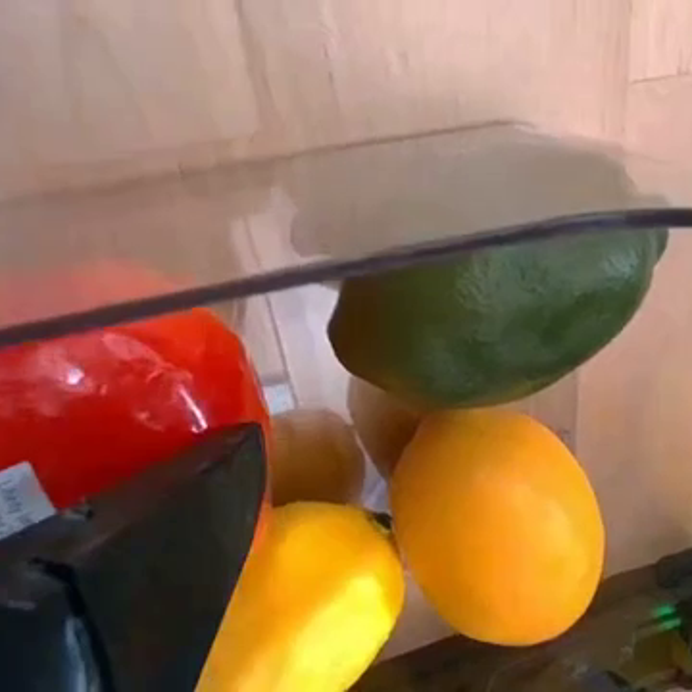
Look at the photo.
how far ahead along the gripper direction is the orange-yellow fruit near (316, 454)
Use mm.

68 mm

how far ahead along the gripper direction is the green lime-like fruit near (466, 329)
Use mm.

16 mm

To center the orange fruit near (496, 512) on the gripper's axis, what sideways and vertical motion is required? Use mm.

right 4 mm and down 36 mm

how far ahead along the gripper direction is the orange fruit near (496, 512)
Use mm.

35 mm

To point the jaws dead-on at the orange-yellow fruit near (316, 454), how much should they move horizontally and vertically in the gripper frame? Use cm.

left 4.7 cm and down 4.0 cm

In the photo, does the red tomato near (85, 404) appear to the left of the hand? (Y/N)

Y

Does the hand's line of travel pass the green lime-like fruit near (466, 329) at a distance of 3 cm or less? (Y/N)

Y

